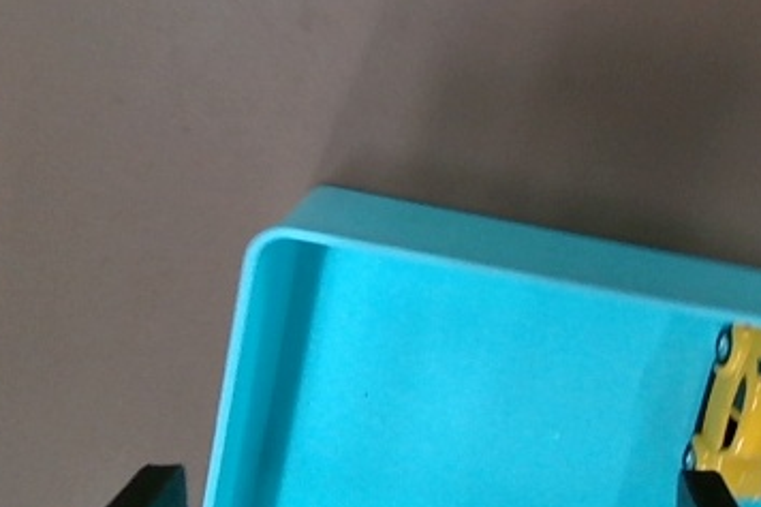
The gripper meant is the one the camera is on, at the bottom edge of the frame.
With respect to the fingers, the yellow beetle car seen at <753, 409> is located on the right.
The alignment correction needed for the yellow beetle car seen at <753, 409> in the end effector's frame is 13.8 cm to the right and 7.3 cm down.
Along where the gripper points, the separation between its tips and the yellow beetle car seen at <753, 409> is 22.9 cm.
